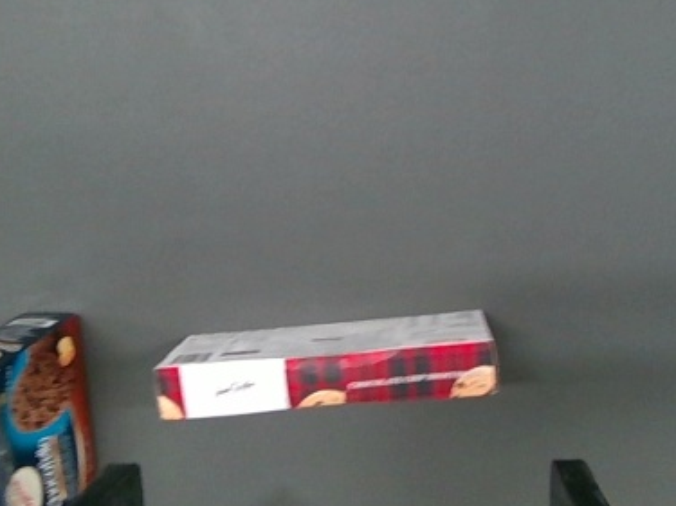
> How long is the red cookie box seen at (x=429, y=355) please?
Approximately 23.3 centimetres.
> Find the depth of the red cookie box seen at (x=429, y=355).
Approximately 47.9 centimetres.
